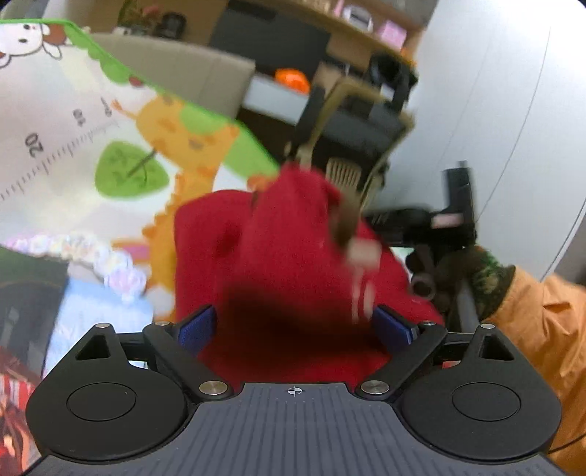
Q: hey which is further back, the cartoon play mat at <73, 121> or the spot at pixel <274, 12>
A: spot at pixel <274, 12>
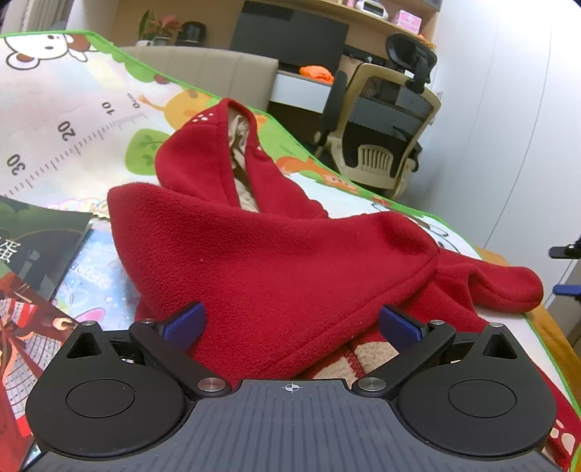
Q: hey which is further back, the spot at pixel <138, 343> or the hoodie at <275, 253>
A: hoodie at <275, 253>
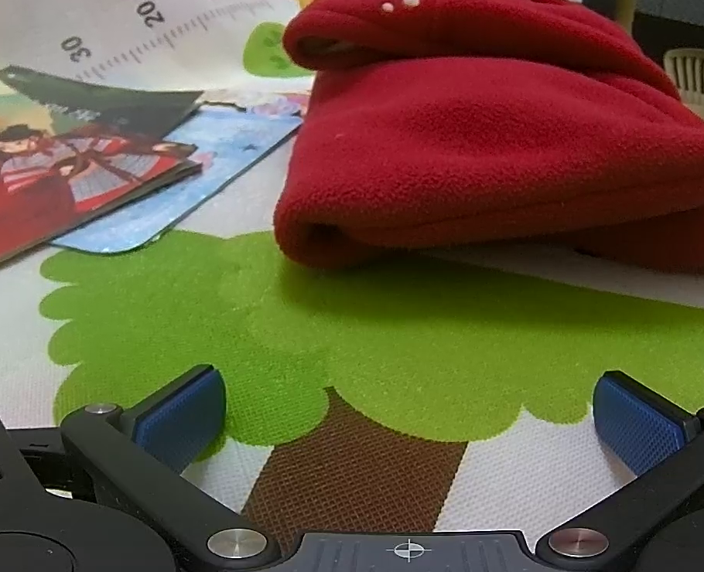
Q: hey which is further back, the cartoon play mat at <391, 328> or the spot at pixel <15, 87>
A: spot at pixel <15, 87>
